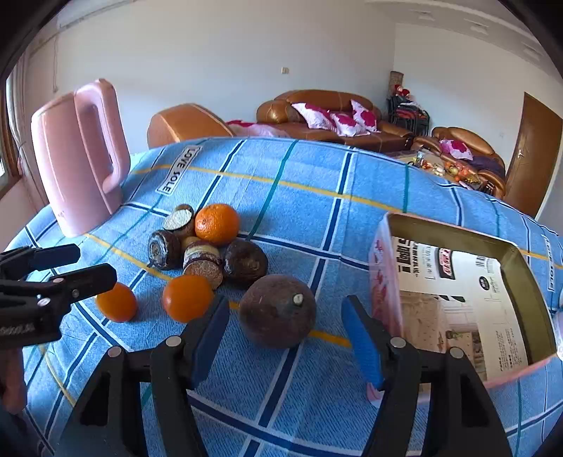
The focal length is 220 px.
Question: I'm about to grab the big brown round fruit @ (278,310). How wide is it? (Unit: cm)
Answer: About 4.6cm.

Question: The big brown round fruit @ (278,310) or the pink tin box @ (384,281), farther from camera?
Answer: The pink tin box.

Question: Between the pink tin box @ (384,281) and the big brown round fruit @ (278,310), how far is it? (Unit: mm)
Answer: About 78mm.

